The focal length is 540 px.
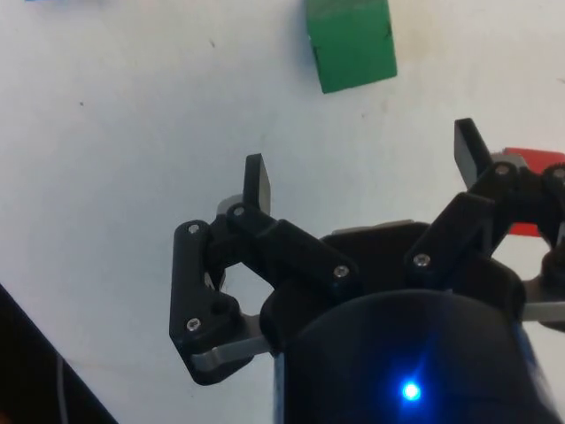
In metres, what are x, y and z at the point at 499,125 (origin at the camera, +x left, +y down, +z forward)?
(-0.167, -0.067, 0.420)

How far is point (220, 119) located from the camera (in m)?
0.418

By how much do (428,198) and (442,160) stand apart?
0.040 meters

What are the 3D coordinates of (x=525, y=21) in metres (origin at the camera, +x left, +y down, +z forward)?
(-0.164, -0.128, 0.368)

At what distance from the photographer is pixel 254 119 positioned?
41.8 cm

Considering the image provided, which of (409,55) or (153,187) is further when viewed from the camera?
(153,187)

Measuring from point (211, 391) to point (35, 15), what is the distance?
18.56 inches

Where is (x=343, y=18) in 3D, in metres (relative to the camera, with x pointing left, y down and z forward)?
(-0.035, -0.113, 0.319)

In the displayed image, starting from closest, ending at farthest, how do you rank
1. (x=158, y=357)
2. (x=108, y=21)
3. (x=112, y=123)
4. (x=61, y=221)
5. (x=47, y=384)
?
(x=108, y=21)
(x=112, y=123)
(x=61, y=221)
(x=158, y=357)
(x=47, y=384)

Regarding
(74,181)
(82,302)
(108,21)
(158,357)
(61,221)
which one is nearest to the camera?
(108,21)

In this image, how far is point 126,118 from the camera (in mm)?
419

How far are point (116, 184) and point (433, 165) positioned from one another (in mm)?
266

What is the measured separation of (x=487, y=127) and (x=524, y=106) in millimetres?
29

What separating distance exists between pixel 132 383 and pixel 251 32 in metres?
0.467

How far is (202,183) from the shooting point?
45.9 centimetres

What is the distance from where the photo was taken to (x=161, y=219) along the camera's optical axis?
485 mm

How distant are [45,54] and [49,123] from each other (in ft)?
0.189

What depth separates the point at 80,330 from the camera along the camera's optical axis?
1.938 feet

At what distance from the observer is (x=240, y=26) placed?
0.371 m

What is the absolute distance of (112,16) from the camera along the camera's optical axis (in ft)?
1.207

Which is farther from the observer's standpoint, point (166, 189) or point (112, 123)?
point (166, 189)

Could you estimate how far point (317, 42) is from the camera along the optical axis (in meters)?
0.327

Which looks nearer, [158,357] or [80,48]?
[80,48]
